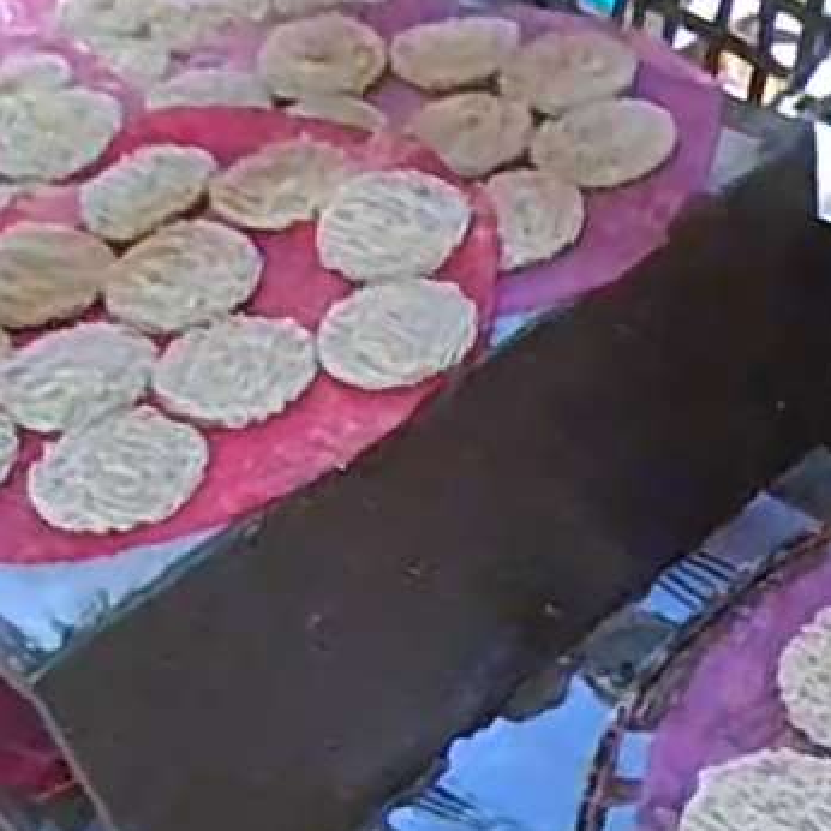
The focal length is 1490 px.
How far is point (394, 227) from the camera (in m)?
0.802
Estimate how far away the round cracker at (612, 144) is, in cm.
84.9
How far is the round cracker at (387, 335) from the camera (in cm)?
75.4
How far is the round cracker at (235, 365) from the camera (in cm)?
74.3
